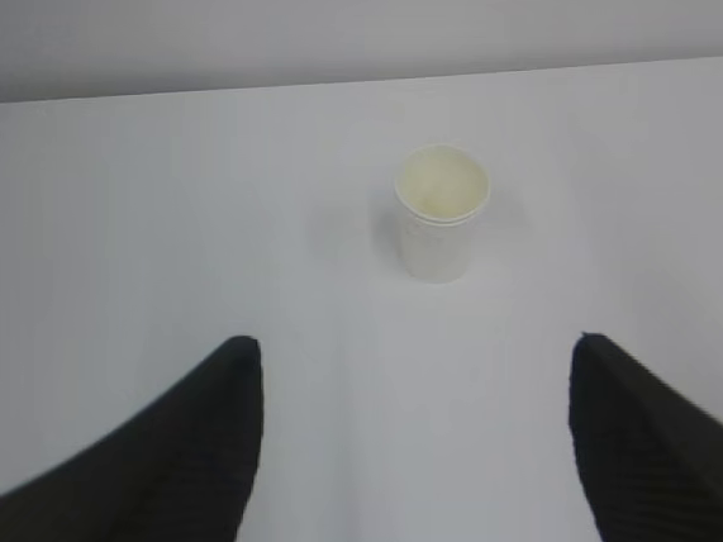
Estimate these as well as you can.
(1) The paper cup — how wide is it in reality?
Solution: About 5.3 cm
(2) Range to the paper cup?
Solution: About 47.5 cm
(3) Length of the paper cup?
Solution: About 10.4 cm
